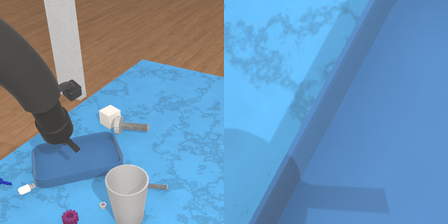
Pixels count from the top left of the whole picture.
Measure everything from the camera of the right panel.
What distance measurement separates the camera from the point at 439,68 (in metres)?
0.201

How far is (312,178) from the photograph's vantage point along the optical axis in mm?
216

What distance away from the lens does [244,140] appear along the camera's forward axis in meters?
0.242

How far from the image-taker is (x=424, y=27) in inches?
8.25

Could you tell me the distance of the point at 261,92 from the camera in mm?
244

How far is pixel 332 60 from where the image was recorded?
0.231m

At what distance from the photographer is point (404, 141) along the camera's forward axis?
0.658ft

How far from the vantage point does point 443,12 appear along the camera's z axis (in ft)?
0.679
